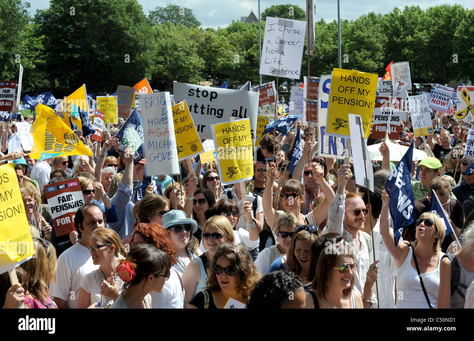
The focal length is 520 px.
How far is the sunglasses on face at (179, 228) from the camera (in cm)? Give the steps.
Edge pixels: (168, 228), (191, 225)
Real size: about 21.6 cm
Size in pixels = sqrt((191 - 168)^2 + (228 - 225)^2) = 23 px
Distance = focal length * real size / size in pixels = 520 * 21.6 / 23 = 488.3 cm
